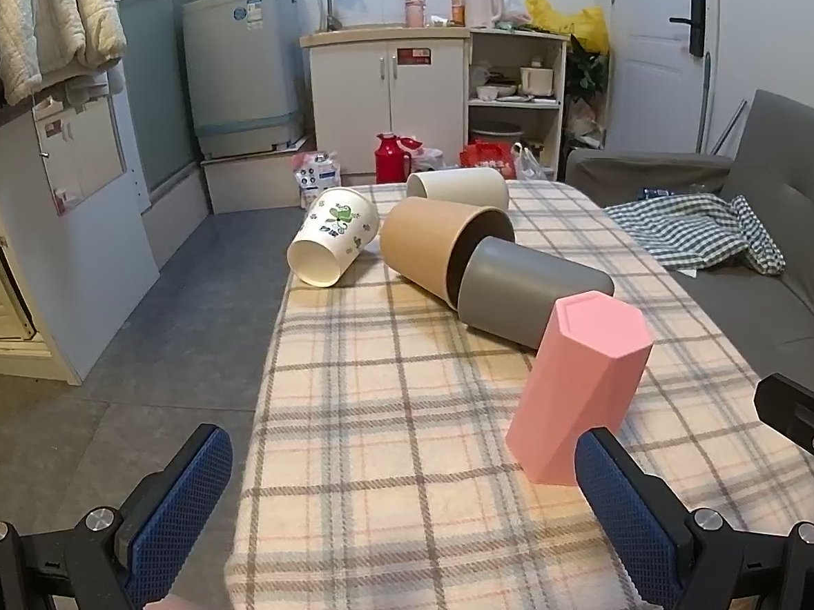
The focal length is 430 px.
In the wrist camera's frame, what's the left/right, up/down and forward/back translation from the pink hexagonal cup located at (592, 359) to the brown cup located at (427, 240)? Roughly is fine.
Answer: left by 6 cm, then up by 7 cm, then forward by 15 cm
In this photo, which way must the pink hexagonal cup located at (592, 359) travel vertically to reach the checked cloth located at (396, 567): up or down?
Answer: down
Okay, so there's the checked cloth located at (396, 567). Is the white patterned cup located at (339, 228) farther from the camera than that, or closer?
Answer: farther
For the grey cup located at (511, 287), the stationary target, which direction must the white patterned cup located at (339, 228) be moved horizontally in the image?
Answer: right
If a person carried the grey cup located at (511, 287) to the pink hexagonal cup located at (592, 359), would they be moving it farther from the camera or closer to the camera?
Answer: closer
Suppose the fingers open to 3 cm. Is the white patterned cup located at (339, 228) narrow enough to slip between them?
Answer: no
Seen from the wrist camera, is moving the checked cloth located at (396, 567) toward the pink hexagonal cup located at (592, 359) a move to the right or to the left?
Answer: right
